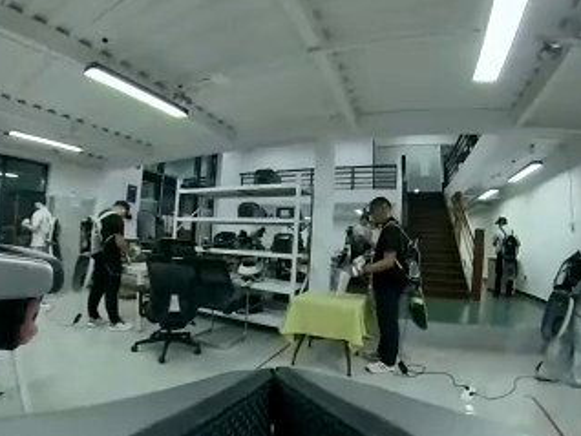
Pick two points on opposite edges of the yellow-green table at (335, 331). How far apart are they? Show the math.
Actual span ≈ 74.7 cm
Edges: (284, 321), (365, 337)
Span in pixels = √((365 - 284)² + (337 - 321)²) = 83 px
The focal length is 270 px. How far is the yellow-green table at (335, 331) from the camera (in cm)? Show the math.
Depth = focal length · actual span / span in pixels = 270 · 74.7 / 83 = 243.0 cm
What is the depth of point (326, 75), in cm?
242.5
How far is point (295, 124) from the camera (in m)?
3.939
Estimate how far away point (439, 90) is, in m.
2.648
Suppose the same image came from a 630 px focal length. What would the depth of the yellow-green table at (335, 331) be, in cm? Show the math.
Depth = focal length · actual span / span in pixels = 630 · 74.7 / 83 = 567.0 cm
